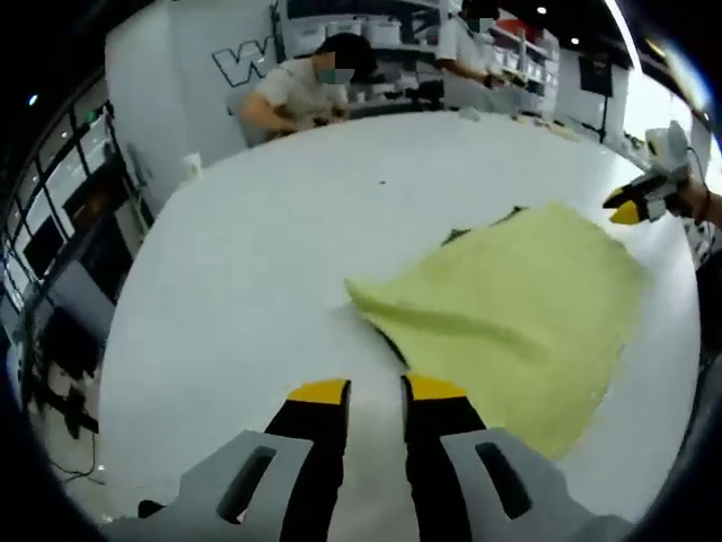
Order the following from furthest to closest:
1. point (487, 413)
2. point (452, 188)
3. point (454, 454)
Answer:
point (452, 188) → point (487, 413) → point (454, 454)

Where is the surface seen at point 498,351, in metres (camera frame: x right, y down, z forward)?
(0.094, 0.056, 0.148)

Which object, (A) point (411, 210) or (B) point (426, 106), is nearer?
(A) point (411, 210)

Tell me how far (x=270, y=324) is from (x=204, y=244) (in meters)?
0.208

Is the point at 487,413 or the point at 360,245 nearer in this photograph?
the point at 487,413

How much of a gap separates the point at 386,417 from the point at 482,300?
0.386 ft

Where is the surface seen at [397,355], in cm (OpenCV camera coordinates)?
(2.2, 5.9, 16.6)

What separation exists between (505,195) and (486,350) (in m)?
0.271

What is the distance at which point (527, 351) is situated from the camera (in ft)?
0.471

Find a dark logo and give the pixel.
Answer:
(243, 62)

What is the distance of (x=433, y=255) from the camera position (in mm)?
225

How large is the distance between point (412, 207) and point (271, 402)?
0.268 meters

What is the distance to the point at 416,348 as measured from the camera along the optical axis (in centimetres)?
15.9

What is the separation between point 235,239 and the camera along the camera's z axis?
293mm

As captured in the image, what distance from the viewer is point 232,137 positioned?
1.782 meters

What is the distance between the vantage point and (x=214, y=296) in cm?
22.3

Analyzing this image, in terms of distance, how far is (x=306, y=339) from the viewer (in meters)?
0.182

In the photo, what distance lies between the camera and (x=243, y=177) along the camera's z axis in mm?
475
